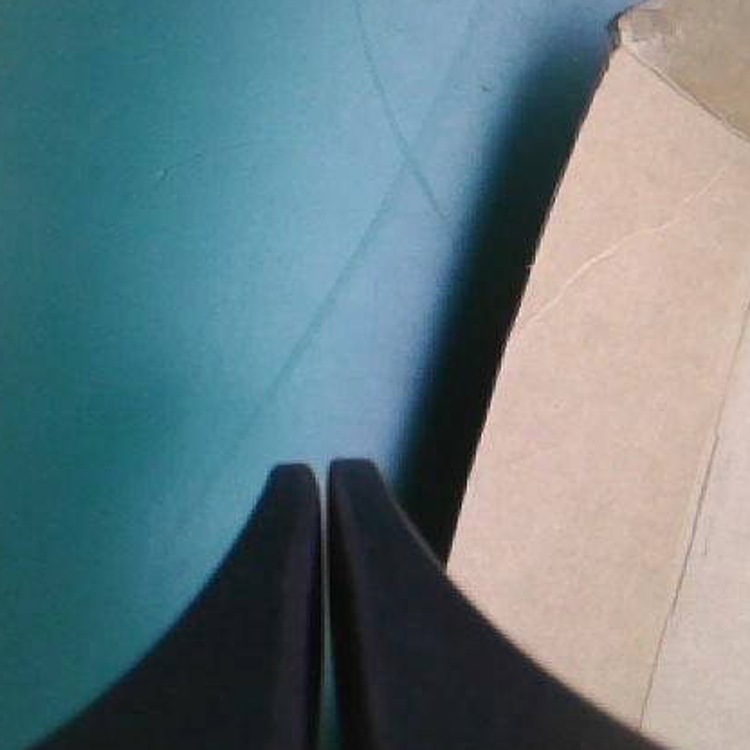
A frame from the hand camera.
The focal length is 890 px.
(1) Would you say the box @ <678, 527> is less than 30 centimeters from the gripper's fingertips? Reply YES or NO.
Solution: YES.
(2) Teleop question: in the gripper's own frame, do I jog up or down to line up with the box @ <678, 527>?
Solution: Down.
